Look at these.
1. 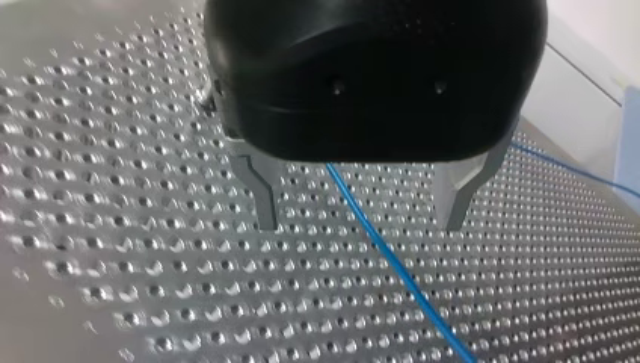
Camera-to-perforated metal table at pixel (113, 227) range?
It's 25.1 centimeters away.

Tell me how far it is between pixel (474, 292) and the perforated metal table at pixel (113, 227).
That's roughly 28.6 centimeters.

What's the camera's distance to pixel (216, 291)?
Roughly 26.1 centimeters.

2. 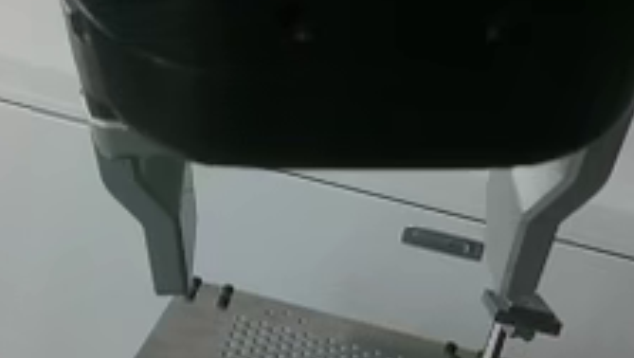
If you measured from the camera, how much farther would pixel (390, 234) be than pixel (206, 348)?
Estimated 59.1 centimeters.

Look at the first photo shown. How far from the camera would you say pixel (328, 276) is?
Looks like 31.3 centimeters.

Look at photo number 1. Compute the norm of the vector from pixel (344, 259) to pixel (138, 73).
approx 20.1 centimeters

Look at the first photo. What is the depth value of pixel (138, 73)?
33.3 centimeters from the camera.

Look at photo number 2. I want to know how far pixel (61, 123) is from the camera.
Maybe 124.3 centimeters.

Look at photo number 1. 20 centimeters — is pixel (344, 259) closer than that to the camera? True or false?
False

